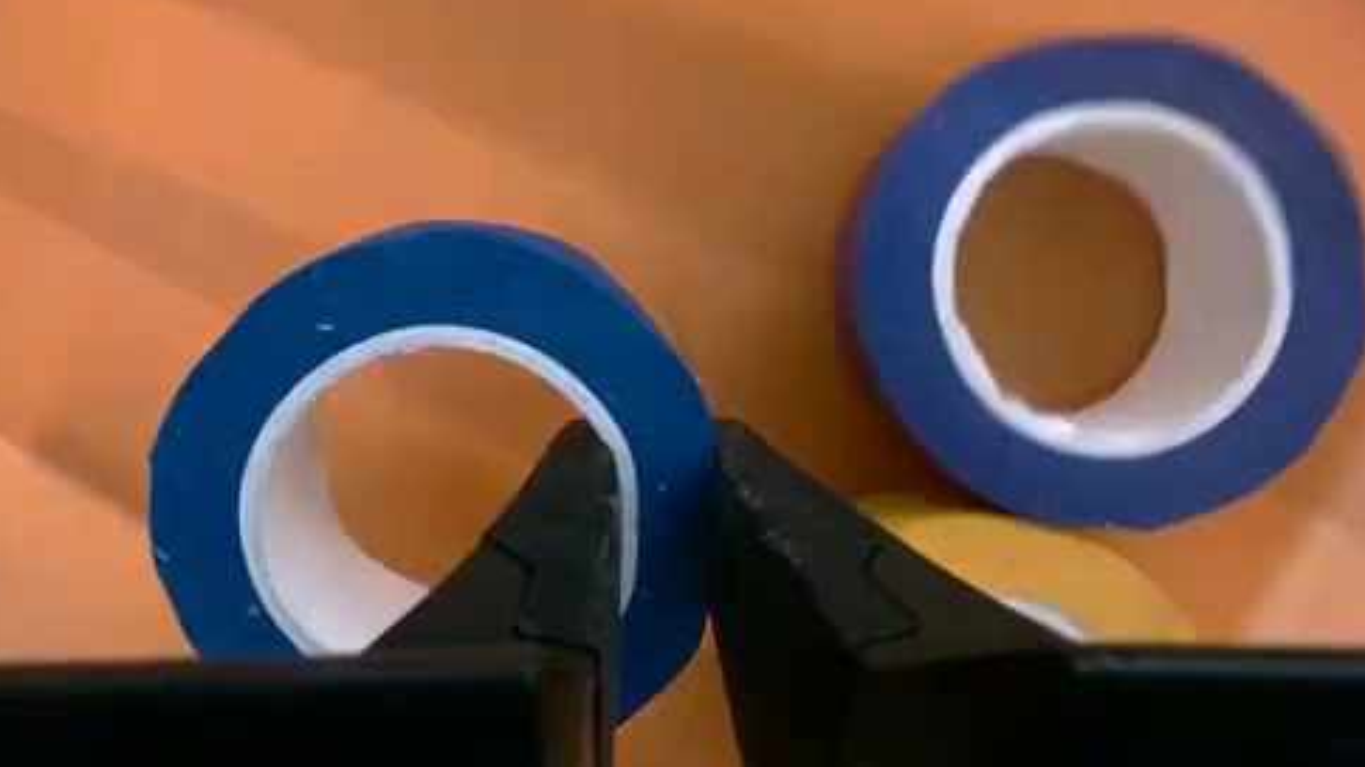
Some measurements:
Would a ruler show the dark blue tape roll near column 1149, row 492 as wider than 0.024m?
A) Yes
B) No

A

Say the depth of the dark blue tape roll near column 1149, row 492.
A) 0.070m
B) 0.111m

B

